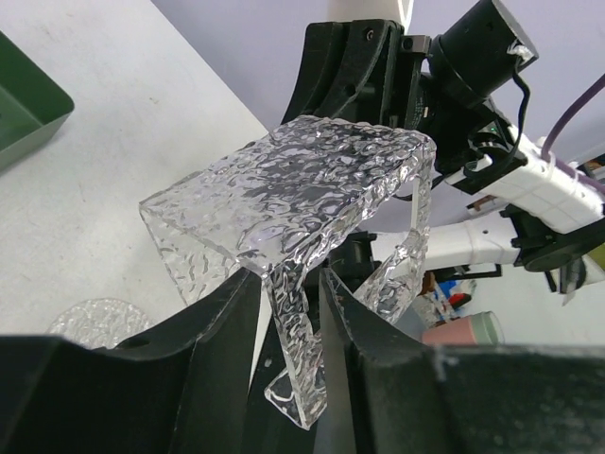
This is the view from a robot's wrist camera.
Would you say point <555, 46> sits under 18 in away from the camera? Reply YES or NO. NO
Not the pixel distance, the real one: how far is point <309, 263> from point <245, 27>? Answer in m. 0.654 m
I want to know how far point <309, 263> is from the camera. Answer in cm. 11.6 cm
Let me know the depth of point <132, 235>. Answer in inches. 16.9 in
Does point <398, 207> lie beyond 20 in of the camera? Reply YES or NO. YES
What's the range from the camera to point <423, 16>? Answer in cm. 58.9 cm
